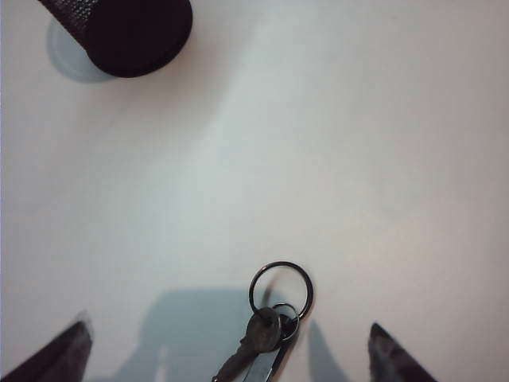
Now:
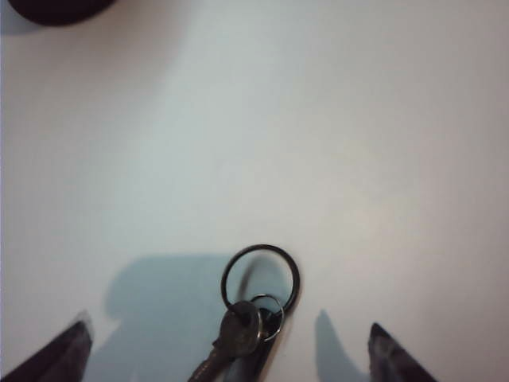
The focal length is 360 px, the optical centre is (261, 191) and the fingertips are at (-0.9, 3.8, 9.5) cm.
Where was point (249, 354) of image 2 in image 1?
[269, 350]
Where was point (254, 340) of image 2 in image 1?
[274, 339]
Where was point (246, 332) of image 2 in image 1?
[268, 332]
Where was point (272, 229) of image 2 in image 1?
[292, 247]
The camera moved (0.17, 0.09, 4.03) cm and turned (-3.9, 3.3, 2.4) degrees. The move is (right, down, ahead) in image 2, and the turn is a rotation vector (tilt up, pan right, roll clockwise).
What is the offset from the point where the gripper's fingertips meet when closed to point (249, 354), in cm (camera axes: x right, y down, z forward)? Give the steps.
In image 1: (269, 350)
Lens distortion: small
Corrected for the turn = (269, 350) rotated by (3.9, -3.3, -2.4) degrees = (254, 321)
Shift in y = 321 - 354 = -33 px
Pixels from centre = 321 - 191 = 130 px
Depth = (focal length * move down - pixels from centre * move ahead) / shift = (360 * 0.09 - 130 * 4.03) / (-33) = (32.4 - 523.9) / (-33) = -491.5 / (-33) = 14.9 cm
Right of the camera = (x - centre x) * depth / focal length = (249 - 261) * 14.9 / 360 = -0.5 cm
Down from the camera = (y - centre y) * depth / focal length = (354 - 191) * 14.9 / 360 = 6.7 cm
From the fingertips = (right, down, depth) - fingertips = (-0.5, 6.7, 14.9) - (-0.9, 3.8, 9.5) = (0.4, 2.9, 5.4) cm
Between the fingers? no
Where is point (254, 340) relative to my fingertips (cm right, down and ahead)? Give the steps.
In image 1: (274, 339)
Lens distortion: small
Corrected for the turn = (274, 339) rotated by (3.9, -3.3, -2.4) degrees = (259, 311)
Shift in y = 311 - 340 = -29 px
Pixels from centre = 311 - 191 = 120 px
Depth = (focal length * move down - pixels from centre * move ahead) / shift = (360 * 0.09 - 120 * 4.03) / (-29) = (32.4 - 483.6) / (-29) = -451.2 / (-29) = 15.6 cm
Right of the camera = (x - centre x) * depth / focal length = (254 - 261) * 15.6 / 360 = -0.3 cm
Down from the camera = (y - centre y) * depth / focal length = (340 - 191) * 15.6 / 360 = 6.5 cm
From the fingertips = (right, down, depth) - fingertips = (-0.3, 6.5, 15.6) - (-0.9, 3.8, 9.5) = (0.6, 2.7, 6.1) cm
Between the fingers? no
